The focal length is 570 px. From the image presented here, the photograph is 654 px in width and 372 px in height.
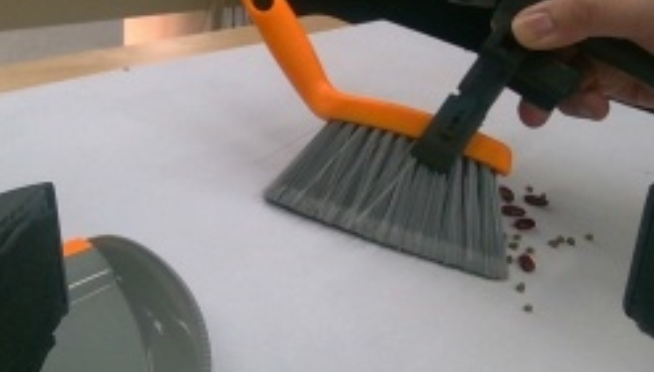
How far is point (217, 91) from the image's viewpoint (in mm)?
480

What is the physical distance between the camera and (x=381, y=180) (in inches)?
13.03

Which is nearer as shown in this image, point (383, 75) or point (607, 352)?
point (607, 352)

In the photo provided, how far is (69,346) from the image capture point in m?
0.224

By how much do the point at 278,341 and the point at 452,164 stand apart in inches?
5.52

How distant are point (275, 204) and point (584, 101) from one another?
7.33 inches

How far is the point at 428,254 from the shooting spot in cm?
31.9

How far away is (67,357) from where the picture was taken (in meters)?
0.219

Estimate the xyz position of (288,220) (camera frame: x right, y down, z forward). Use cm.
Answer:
(-2.3, 2.0, 33.3)

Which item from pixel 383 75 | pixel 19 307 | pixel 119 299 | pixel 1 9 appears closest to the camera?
pixel 19 307

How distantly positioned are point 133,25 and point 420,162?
5.346 ft

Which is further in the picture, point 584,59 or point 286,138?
point 286,138

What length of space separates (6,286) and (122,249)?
19.0 centimetres

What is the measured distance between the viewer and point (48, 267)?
81mm

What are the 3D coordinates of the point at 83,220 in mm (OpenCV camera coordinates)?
(-131, 18, 299)

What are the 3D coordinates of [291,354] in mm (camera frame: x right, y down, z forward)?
(-16, 73, 245)

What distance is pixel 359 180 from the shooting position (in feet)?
1.094

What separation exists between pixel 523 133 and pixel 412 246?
0.241 m

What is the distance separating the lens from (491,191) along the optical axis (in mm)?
325

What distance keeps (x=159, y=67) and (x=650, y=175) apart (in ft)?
1.379

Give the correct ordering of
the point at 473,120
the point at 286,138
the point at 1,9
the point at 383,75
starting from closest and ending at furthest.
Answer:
the point at 473,120
the point at 286,138
the point at 383,75
the point at 1,9

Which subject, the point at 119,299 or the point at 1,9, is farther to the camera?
the point at 1,9

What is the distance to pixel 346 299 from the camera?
28.3 centimetres
